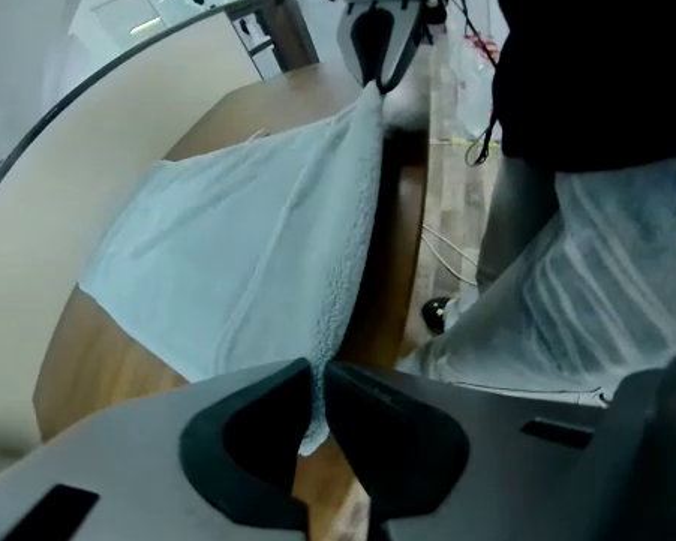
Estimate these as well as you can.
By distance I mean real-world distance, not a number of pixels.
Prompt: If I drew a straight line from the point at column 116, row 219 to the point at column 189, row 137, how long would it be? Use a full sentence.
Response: In the real scene, the point at column 116, row 219 and the point at column 189, row 137 are separated by 0.26 m, point to point.

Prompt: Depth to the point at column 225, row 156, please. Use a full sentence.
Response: From the viewpoint of this photo, the point at column 225, row 156 is 0.30 m away.

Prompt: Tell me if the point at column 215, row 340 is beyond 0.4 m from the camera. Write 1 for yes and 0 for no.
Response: 0

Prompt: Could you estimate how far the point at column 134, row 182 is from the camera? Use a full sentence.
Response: The camera is separated from the point at column 134, row 182 by 0.37 m.

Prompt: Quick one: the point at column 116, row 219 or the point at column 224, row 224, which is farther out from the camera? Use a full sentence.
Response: Comparing the point at column 224, row 224 with the point at column 116, row 219, the object at greater depth is the point at column 116, row 219.

